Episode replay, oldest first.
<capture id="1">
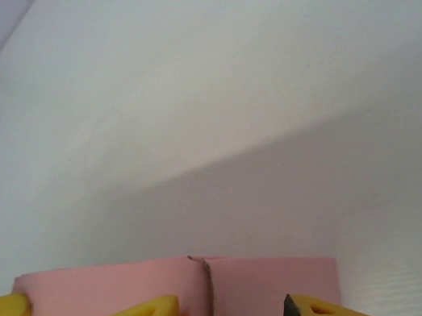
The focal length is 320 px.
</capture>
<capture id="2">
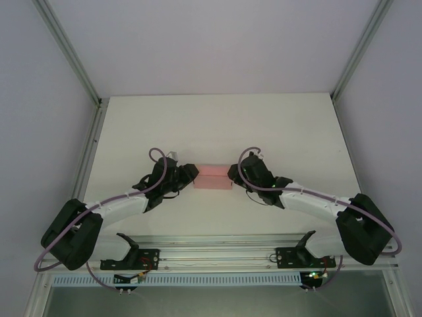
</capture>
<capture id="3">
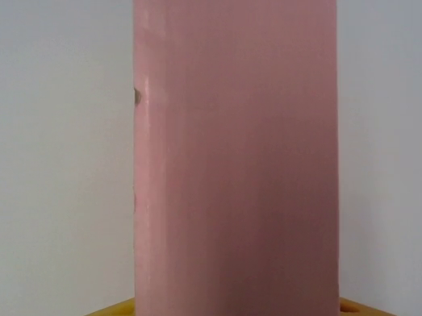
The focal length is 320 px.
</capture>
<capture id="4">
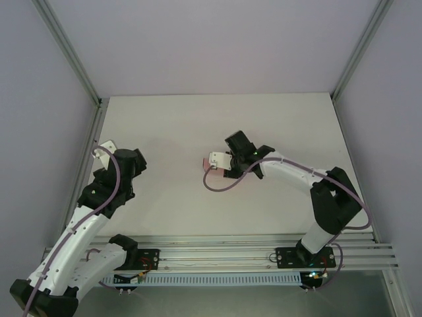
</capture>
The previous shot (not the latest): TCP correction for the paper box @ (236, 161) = 0.00 metres left; 0.05 metres up.
